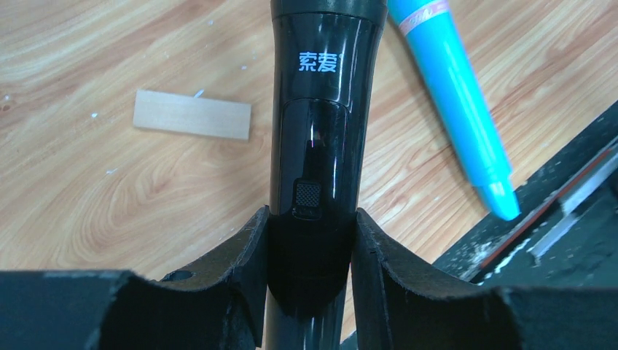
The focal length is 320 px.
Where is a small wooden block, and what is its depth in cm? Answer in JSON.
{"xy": [168, 112], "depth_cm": 21.0}
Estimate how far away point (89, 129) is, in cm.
21.1
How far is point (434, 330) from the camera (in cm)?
5.1
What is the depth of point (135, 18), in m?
0.22
